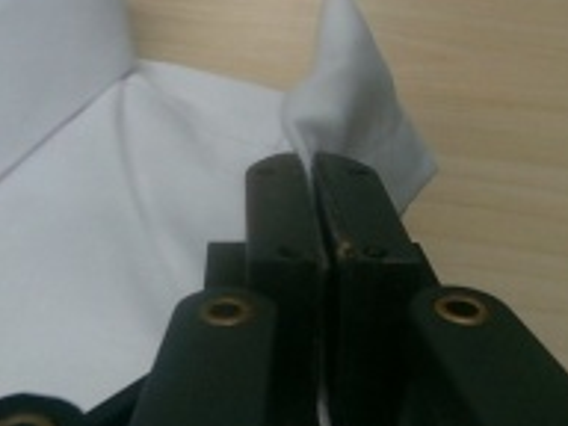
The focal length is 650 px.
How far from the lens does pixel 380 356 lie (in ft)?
0.26

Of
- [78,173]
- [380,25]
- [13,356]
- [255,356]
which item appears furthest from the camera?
[380,25]

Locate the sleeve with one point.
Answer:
(350, 87)

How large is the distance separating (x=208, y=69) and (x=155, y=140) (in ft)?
0.15

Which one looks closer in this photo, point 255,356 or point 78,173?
point 255,356

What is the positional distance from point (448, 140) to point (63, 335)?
130 mm

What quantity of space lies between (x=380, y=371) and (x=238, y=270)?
22 mm

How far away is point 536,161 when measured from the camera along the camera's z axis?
0.667 feet

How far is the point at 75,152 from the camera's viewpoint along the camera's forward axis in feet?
0.63

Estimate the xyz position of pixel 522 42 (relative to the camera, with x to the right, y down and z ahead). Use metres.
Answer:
(0.085, -0.061, 0.231)

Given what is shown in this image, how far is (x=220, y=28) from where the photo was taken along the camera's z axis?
235 millimetres

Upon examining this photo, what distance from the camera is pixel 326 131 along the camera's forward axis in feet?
0.38

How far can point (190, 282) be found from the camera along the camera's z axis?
17.6 cm

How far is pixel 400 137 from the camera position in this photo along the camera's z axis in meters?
0.17

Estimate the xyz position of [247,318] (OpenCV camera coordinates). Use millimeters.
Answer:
(-4, 11, 70)

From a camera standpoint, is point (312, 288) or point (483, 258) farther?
point (483, 258)

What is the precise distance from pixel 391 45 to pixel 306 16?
1.36 inches

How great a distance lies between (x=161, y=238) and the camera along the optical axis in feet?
0.59
